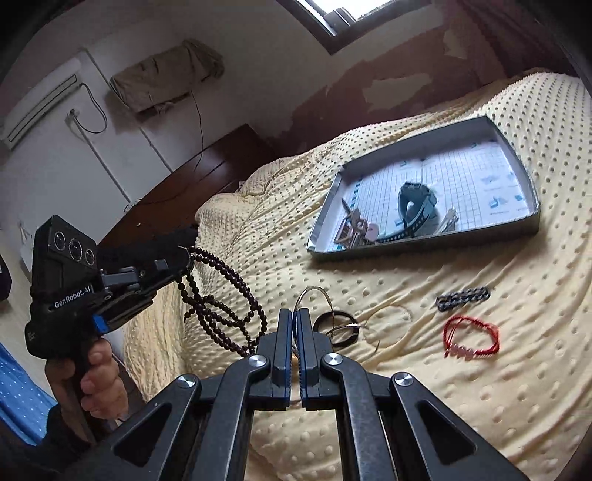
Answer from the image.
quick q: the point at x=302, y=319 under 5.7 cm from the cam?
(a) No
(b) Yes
a
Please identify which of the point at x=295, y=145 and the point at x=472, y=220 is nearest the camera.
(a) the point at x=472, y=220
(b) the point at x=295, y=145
a
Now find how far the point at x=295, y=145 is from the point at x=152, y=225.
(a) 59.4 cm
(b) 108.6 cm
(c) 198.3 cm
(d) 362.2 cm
b
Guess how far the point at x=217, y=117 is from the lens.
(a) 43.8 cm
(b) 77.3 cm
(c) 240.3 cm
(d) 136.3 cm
d
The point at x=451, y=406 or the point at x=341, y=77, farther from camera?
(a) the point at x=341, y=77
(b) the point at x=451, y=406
a
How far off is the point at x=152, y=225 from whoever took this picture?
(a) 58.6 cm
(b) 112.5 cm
b
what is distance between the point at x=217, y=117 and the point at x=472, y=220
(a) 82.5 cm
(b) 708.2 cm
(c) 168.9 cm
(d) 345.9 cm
c
